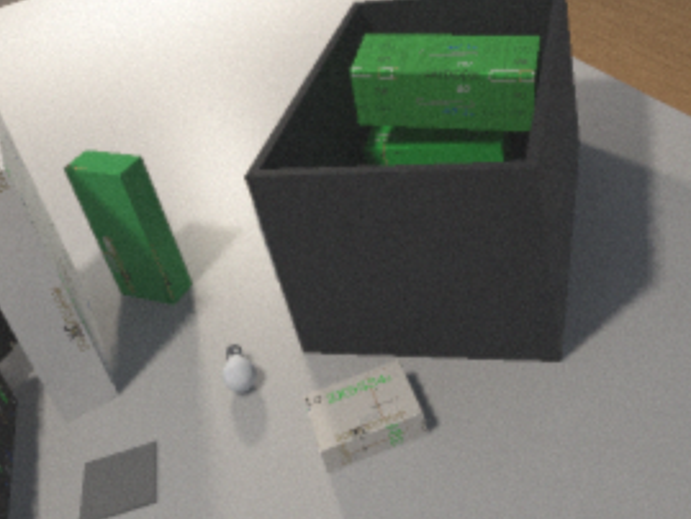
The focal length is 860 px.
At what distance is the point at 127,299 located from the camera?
1.046 m

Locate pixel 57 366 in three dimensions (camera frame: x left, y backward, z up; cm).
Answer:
(27.7, -87.3, -9.9)

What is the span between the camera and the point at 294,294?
85.5cm

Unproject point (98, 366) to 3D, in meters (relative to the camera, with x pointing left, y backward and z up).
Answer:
(0.243, -0.893, -0.101)

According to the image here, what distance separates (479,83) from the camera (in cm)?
87.3

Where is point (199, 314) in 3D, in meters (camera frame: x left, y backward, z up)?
(0.162, -0.994, -0.058)

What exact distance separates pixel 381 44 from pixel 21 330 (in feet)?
1.514

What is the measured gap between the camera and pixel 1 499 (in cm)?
82.8

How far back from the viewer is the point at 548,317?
0.786 m

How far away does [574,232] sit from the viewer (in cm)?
95.6

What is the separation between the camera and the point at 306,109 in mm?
882

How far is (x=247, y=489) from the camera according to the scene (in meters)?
0.793

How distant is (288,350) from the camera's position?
0.915m
